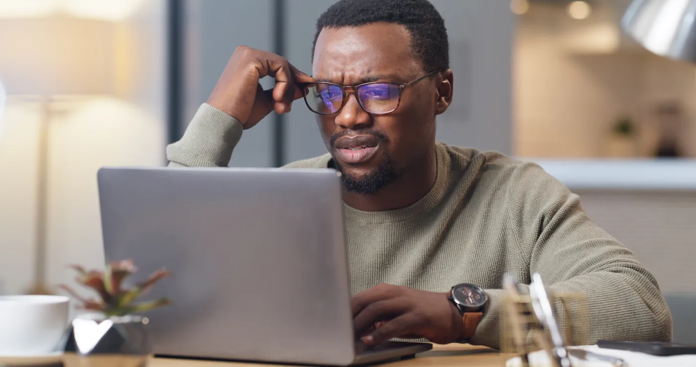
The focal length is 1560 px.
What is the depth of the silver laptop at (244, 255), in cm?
150.8
